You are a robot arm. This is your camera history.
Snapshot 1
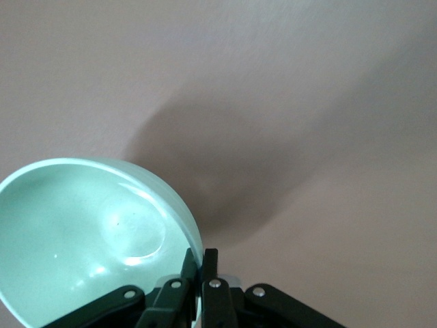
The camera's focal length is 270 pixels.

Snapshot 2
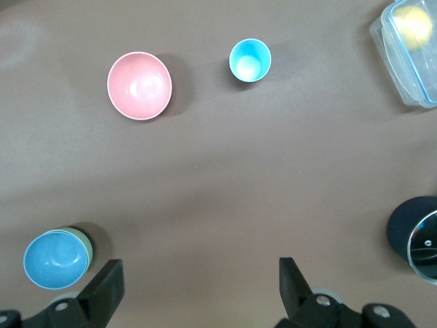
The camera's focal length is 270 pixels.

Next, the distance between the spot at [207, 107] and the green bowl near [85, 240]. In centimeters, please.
42.8 centimetres
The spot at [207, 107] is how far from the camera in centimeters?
58.3 centimetres
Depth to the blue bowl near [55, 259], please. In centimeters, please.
63.4 centimetres
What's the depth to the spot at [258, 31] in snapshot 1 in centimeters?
19.8 centimetres
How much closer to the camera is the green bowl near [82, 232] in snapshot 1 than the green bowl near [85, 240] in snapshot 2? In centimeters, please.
43.8 centimetres
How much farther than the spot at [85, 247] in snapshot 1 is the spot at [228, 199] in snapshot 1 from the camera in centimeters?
4.0 centimetres
